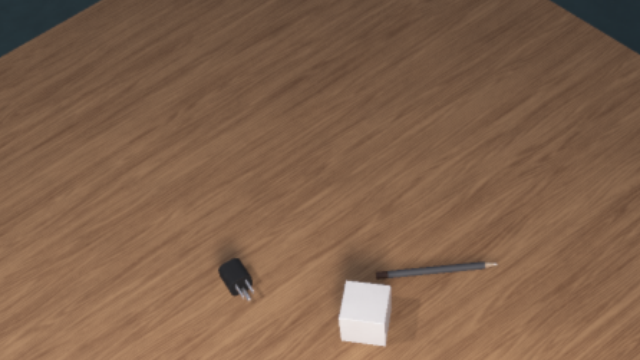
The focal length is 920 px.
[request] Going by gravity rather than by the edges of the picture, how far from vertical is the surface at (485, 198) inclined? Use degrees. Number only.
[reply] 90
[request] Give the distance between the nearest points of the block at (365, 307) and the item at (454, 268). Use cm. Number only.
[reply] 3.4
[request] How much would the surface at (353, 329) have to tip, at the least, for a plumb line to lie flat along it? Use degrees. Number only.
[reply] 0
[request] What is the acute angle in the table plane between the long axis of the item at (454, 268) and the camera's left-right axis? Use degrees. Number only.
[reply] 4
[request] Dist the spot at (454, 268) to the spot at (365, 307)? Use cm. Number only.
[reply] 13.0
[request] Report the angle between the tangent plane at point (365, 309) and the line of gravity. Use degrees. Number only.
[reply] 90
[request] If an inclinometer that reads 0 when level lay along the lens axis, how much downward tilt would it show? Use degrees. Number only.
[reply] 51
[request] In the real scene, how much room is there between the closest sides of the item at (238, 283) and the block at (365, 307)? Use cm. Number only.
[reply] 10.5
